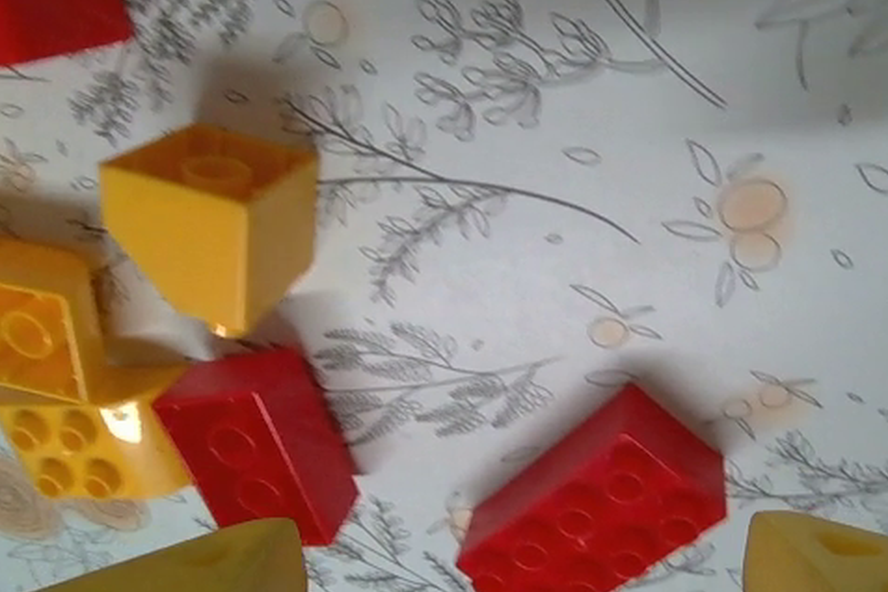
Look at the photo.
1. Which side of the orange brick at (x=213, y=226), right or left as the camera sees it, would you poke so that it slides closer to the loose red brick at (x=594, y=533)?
left
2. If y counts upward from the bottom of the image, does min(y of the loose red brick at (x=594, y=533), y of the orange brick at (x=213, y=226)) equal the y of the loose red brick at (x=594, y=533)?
yes
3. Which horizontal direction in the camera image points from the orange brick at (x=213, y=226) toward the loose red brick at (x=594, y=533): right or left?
right
